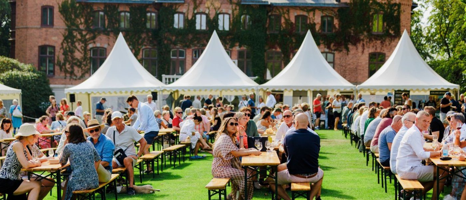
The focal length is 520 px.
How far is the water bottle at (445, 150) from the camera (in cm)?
755.9
